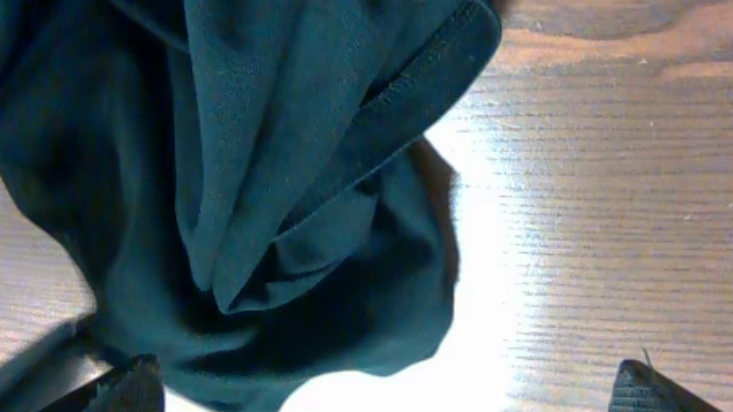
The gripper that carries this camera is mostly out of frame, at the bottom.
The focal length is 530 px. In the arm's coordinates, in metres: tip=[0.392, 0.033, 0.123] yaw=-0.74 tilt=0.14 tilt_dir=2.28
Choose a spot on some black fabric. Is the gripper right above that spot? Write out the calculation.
Black fabric: pixel (274, 58)
Spot straight below the gripper: (434, 162)
Error right in the image ≈ -0.045 m
Error up in the image ≈ 0.048 m
Image right, in the arm's axes = (cos(yaw), sin(yaw)) = (cos(-0.74), sin(-0.74)) = (0.738, -0.674)
Image up, in the arm's axes = (-sin(yaw), cos(yaw)) = (0.674, 0.738)
Move = error right × image right + error up × image up = -0.045 × (0.738, -0.674) + 0.048 × (0.674, 0.738) = (-0.001, 0.066) m
Goal = tip + move = (0.392, 0.033) + (-0.001, 0.066) = (0.391, 0.099) m
Distance to move = √((-0.001)² + 0.066²) = 0.066 m
Lined up (within 0.02 m)? 0.066 ≥ 0.02, so no
